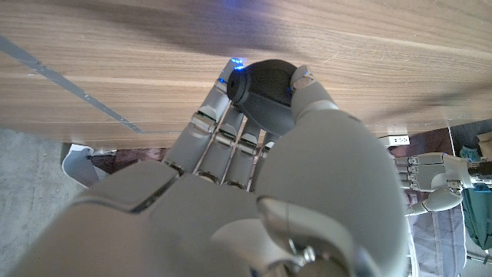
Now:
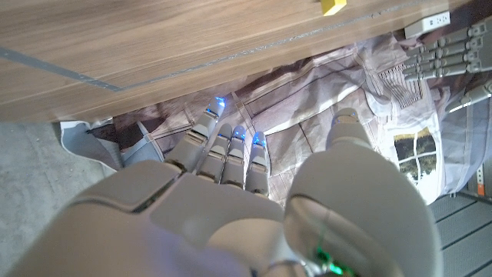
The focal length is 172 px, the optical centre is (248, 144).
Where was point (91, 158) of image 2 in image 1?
[81, 182]
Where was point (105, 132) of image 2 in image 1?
[103, 162]
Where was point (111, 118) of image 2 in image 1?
[114, 150]
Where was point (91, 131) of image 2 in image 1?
[91, 157]
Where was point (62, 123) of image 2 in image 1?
[73, 145]
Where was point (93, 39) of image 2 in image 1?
[149, 102]
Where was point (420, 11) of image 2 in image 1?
[386, 131]
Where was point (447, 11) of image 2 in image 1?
[406, 135]
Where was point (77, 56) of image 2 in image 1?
[130, 108]
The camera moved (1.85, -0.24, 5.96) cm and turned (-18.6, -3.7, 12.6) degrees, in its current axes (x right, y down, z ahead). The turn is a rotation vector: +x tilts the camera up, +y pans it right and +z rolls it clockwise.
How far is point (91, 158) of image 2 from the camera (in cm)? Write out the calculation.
Match in image 1: (81, 182)
Lens distortion: small
Without the rotation = (81, 182) rotated by (18.6, 3.7, -12.6) degrees = (113, 156)
Disparity in x = 113 - 91 = 22 px
Pixels from centre = 113 - 248 = -135 px
Depth = (focal length * move right - pixels from centre * move ahead) / disparity = (172 * 1.85 - (-135) * 5.96) / 22 = (318.2 - (-804.6)) / 22 = 1122.8 / 22 = 51.0 cm
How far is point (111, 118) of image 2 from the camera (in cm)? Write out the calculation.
Match in image 1: (114, 150)
Lens distortion: small
Without the rotation = (114, 150) rotated by (18.6, 3.7, -12.6) degrees = (128, 122)
Disparity in x = 128 - 111 = 17 px
Pixels from centre = 128 - 248 = -120 px
Depth = (focal length * move right - pixels from centre * move ahead) / disparity = (172 * 1.85 - (-120) * 5.96) / 17 = (318.2 - (-715.2)) / 17 = 1033.4 / 17 = 60.8 cm
